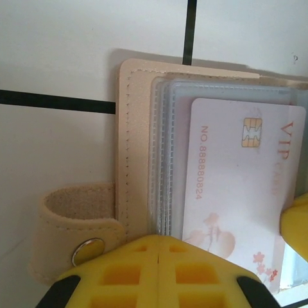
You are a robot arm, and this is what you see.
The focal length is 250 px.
left or right of the jaws: the white VIP card seen at (233, 186) right
How far is the white VIP card seen at (233, 186) beyond where the jaws currently end, along the gripper axis? [centimetres] 1.5
From the hand camera, give the white VIP card seen at (233, 186)'s vertical offset from the gripper centerline. [centimetres] Count down as positive. -1.7
